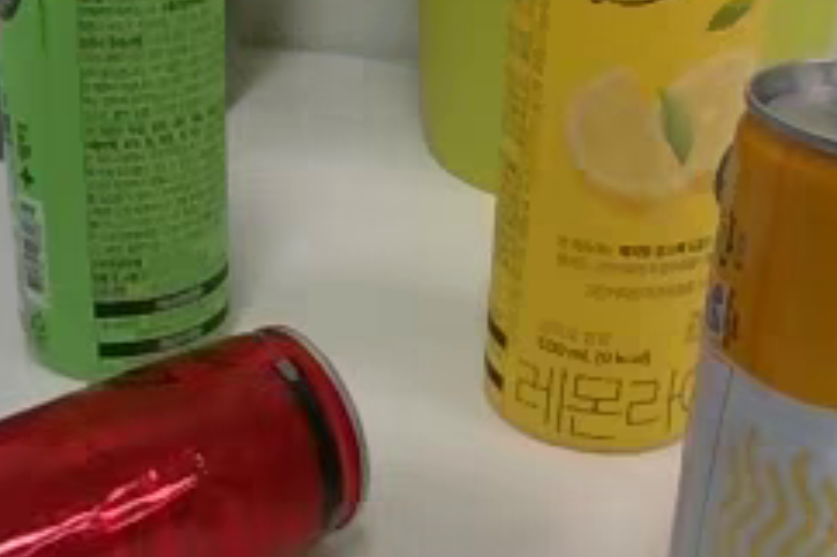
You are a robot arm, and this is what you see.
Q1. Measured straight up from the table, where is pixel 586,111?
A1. 98 mm

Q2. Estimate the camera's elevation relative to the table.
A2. 206 mm

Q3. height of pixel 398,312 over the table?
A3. 0 mm

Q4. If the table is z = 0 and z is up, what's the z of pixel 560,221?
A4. 68 mm

